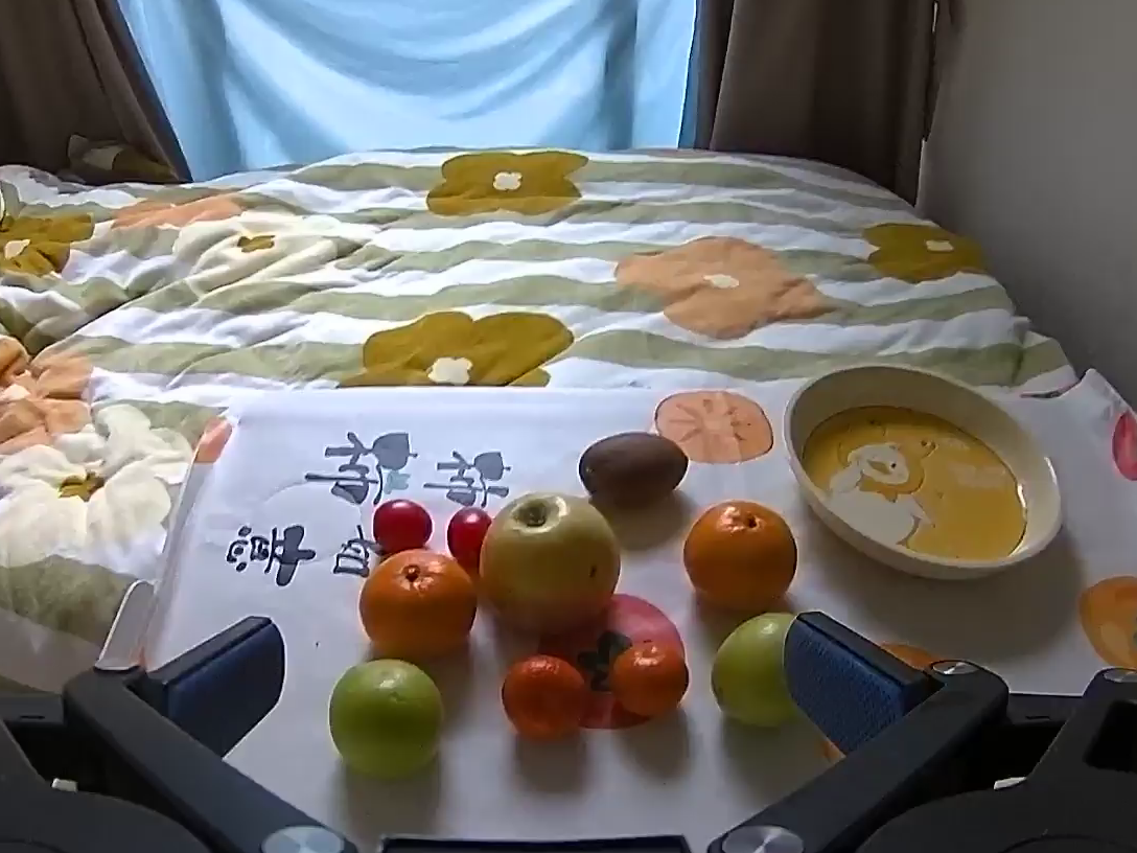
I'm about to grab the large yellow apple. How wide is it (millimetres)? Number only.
71

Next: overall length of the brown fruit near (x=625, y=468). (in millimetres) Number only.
66

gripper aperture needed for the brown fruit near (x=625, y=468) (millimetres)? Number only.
46

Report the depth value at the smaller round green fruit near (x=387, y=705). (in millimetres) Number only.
326

